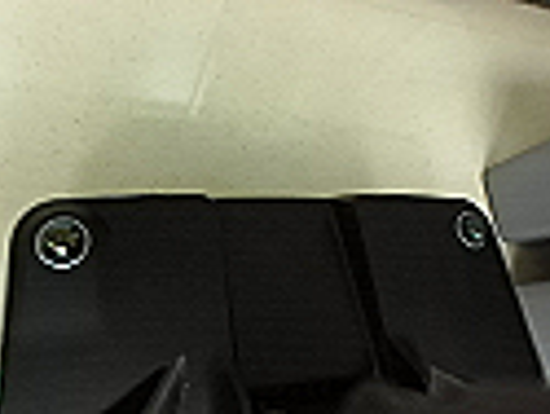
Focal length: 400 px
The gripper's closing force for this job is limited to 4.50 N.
**Question:** The pale speckled floor at pixel <204, 99> from pixel <402, 178>, distance? Tell me briefly.
**Answer:** approx 49.0cm

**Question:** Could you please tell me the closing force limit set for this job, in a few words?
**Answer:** 4.50 N

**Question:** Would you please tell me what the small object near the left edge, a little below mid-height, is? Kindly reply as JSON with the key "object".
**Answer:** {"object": "round fitting with a bright rim"}

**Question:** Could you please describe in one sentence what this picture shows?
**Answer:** A black part with rounded corners and two round, bright-rimmed fittings sits in front of a pale speckled surface, with grey objects at the right edge.

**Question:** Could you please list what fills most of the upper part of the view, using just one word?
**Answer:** Surface

